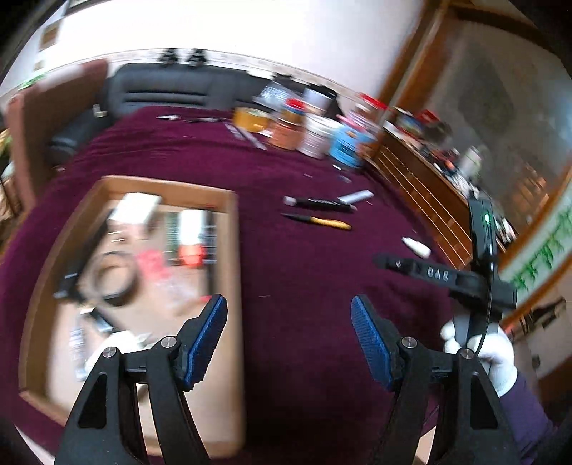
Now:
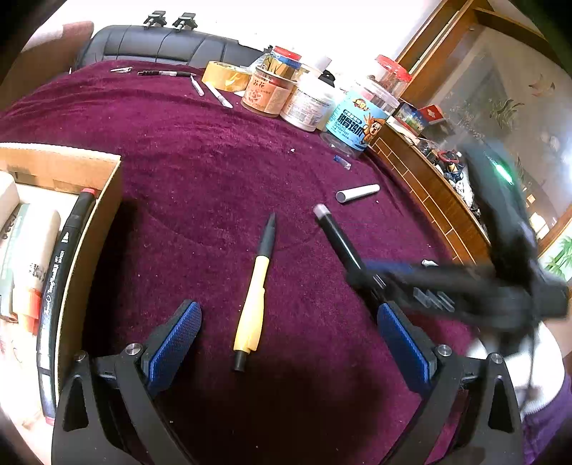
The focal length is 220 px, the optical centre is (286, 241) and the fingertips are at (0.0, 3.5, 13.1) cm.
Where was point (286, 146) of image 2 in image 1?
[305, 173]
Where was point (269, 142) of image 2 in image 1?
[293, 172]
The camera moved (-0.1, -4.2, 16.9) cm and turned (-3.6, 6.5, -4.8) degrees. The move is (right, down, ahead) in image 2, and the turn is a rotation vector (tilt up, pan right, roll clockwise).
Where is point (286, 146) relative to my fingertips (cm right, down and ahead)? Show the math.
Match in image 1: (305, 173)
Lens distortion: too large to triangulate
Depth by eye ≈ 30.5 cm
Right of the camera ≈ 0.0 cm
Down from the camera ≈ -14.0 cm
From the fingertips = (right, down, depth) − fingertips = (0.0, -14.0, 30.5) − (0.0, 3.5, 13.1) = (0.0, -17.5, 17.4) cm
Between the fingers? no
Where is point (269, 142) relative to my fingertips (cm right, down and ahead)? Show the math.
Match in image 1: (293, 172)
Lens distortion: too large to triangulate
Depth by eye ≈ 28.7 cm
Right of the camera ≈ -2.5 cm
Down from the camera ≈ -14.0 cm
From the fingertips = (right, down, depth) − fingertips = (-2.5, -14.0, 28.7) − (0.0, 3.5, 13.1) = (-2.5, -17.5, 15.6) cm
Between the fingers? no
